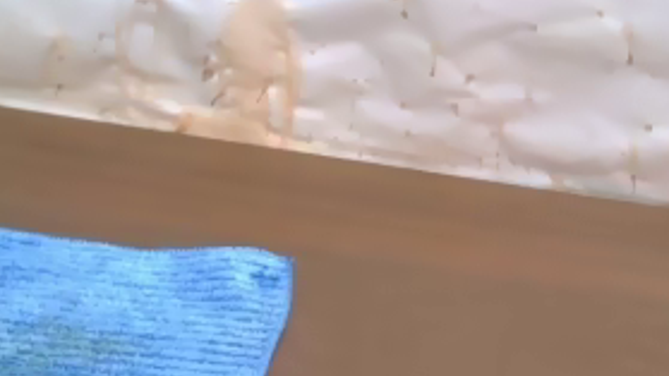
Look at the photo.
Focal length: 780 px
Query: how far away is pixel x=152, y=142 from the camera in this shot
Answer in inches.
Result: 24.5
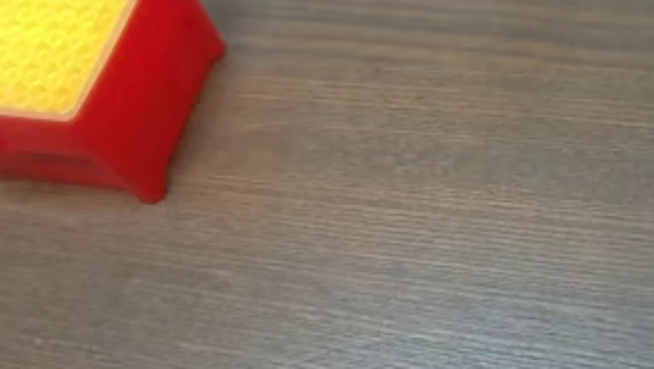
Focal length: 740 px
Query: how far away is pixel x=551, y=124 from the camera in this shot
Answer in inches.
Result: 10.9
